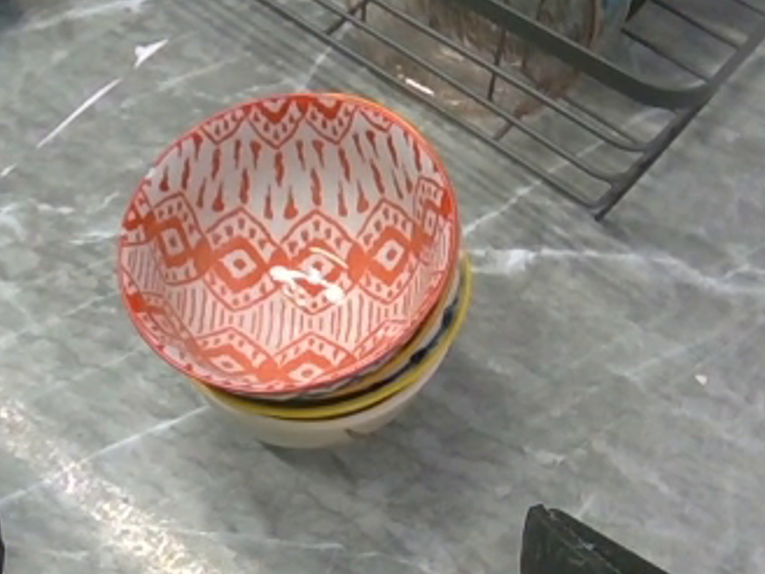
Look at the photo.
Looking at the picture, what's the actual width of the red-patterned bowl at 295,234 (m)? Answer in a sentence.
The red-patterned bowl at 295,234 has a width of 0.117 m.
